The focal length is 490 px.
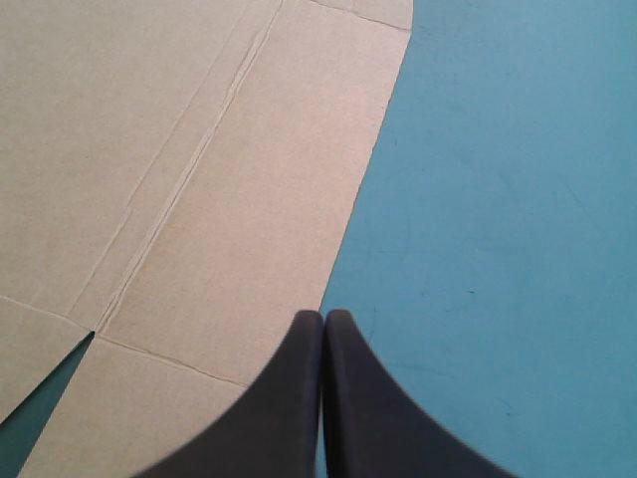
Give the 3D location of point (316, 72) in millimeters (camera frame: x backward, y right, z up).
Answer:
(-343, -1, 100)

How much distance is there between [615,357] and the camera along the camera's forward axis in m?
0.271

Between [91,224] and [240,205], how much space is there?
0.264 feet

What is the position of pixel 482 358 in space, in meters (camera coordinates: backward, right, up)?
(-0.261, 0.087, -0.075)

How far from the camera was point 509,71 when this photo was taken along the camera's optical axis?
0.367m

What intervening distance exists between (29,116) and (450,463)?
1.028 feet

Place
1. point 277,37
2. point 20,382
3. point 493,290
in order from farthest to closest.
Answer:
point 277,37
point 493,290
point 20,382

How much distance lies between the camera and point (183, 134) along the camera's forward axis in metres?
0.304

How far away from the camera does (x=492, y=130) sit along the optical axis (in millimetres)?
337

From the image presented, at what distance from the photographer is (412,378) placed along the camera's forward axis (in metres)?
0.252

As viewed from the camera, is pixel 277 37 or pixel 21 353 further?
pixel 277 37

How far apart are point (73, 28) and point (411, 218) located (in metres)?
0.257

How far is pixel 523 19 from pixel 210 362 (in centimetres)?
35.1

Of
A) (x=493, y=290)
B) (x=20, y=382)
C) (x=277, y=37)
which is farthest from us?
(x=277, y=37)

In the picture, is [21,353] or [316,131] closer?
[21,353]

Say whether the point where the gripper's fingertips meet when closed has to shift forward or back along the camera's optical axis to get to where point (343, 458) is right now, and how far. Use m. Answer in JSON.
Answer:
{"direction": "back", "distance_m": 0.057}

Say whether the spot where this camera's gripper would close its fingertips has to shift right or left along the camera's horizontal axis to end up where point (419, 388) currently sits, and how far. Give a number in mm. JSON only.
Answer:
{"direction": "right", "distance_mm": 50}

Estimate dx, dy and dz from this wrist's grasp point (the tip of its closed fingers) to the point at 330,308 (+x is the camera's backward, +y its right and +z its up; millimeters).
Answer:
(-141, 6, -17)

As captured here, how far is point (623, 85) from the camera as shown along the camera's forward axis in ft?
1.229

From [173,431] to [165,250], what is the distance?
0.091m

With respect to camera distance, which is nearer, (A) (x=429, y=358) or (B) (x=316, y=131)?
(A) (x=429, y=358)

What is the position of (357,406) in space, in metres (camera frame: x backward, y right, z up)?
(-0.078, 0.006, -0.030)

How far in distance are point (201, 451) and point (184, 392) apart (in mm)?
186

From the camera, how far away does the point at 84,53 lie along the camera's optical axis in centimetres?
32.4

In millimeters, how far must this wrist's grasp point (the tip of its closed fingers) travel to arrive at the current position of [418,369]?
149

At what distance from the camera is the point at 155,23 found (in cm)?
34.5

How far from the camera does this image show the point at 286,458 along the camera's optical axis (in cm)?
6.3
